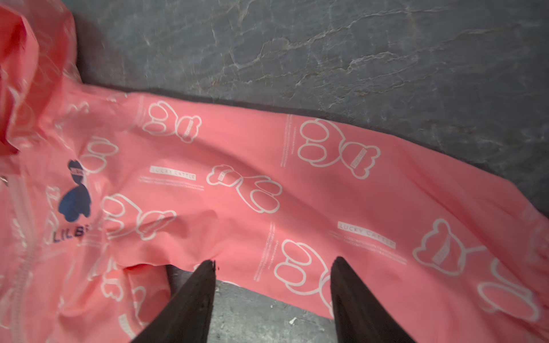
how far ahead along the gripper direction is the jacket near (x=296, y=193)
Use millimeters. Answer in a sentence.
The gripper's remaining advance to be level with the jacket near (x=296, y=193) is 82 millimeters.

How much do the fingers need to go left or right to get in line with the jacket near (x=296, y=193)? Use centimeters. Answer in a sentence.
With respect to the gripper tips, the lateral displacement of the jacket near (x=296, y=193) is 2.2 centimeters right.

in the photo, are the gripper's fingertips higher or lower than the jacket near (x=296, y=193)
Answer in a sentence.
The gripper's fingertips are lower in the photo.

